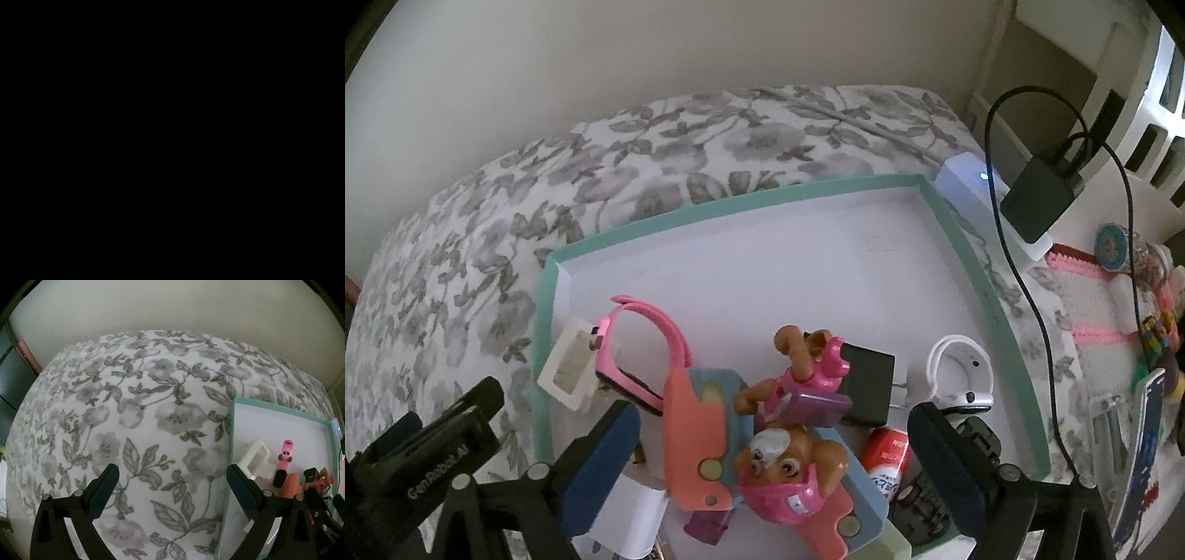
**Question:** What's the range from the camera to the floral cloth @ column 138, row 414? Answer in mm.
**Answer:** 215 mm.

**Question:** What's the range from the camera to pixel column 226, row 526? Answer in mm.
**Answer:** 130 mm.

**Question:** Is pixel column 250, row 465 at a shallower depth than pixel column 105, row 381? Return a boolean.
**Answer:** True

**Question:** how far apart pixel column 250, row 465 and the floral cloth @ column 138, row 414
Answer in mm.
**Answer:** 186 mm.

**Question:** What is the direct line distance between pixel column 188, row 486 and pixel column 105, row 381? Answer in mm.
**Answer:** 264 mm.

